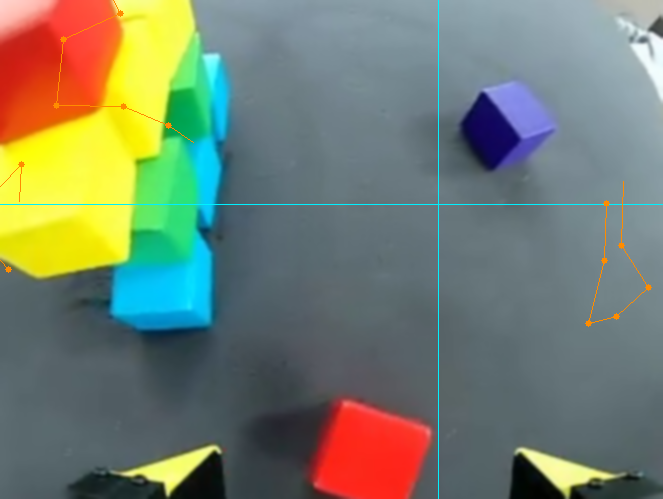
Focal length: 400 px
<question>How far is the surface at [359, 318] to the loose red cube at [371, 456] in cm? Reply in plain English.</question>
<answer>Looks like 5.8 cm.</answer>
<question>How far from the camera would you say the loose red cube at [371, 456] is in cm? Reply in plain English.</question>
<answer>Its depth is about 11.0 cm.</answer>
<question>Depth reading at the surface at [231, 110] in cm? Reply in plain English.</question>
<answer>Close to 18.5 cm.</answer>
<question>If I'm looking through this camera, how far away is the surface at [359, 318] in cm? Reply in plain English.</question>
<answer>It's roughly 15.5 cm from the lens.</answer>
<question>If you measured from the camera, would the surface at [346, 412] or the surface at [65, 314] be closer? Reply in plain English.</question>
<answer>the surface at [346, 412]</answer>
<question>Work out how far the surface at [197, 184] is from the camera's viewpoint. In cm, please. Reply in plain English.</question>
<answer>Roughly 13.2 cm.</answer>
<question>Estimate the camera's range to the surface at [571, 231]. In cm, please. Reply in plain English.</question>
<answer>The depth is 18.1 cm.</answer>
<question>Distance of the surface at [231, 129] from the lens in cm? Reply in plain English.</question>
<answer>I'd estimate 18.1 cm.</answer>
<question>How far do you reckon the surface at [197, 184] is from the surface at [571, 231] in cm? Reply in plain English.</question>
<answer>Roughly 17.7 cm in a straight line.</answer>
